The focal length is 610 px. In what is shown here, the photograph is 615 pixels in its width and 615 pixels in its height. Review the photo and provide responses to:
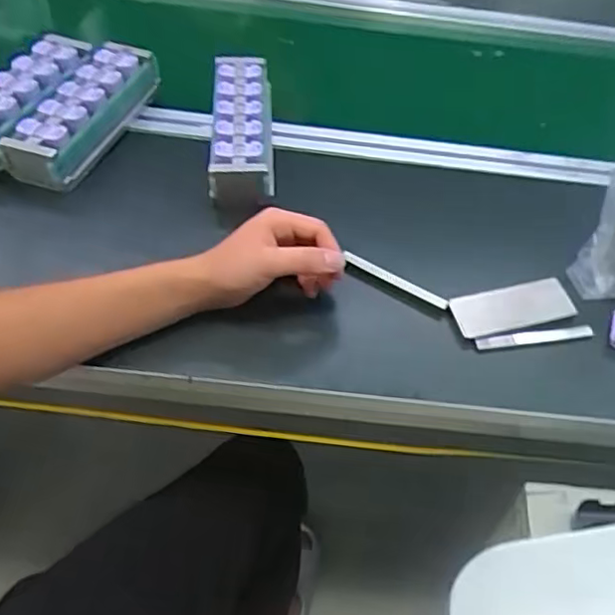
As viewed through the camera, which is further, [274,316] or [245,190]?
[245,190]

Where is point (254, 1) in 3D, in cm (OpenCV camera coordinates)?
(-7.4, -44.6, 89.5)

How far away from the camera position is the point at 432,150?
2.145 ft

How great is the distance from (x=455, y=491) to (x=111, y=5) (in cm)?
89.6

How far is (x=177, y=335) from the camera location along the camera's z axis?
1.660ft

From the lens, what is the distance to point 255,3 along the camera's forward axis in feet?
2.940

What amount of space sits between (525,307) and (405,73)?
558mm

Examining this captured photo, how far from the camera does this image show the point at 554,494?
0.521 metres

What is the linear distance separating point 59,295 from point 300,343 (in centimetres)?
18.0

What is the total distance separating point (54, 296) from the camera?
0.461 meters

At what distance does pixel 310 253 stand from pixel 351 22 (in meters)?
0.556

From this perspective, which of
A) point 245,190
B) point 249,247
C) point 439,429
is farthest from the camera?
point 245,190

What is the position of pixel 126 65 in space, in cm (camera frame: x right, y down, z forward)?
(-18.4, -25.3, 66.1)

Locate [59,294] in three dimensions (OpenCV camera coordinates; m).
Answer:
(-0.174, -0.010, 0.462)

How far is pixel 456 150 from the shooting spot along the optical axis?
65.9 centimetres

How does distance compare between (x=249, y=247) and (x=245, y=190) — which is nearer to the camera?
(x=249, y=247)

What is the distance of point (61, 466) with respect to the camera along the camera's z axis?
4.182 feet

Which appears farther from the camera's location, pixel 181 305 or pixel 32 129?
pixel 32 129

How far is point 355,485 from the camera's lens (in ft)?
3.121

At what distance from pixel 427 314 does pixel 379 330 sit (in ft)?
0.147

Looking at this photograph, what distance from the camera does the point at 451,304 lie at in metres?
0.515

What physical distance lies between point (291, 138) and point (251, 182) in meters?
0.125

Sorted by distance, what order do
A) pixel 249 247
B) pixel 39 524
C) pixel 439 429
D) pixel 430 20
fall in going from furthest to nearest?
pixel 39 524 > pixel 430 20 > pixel 439 429 > pixel 249 247
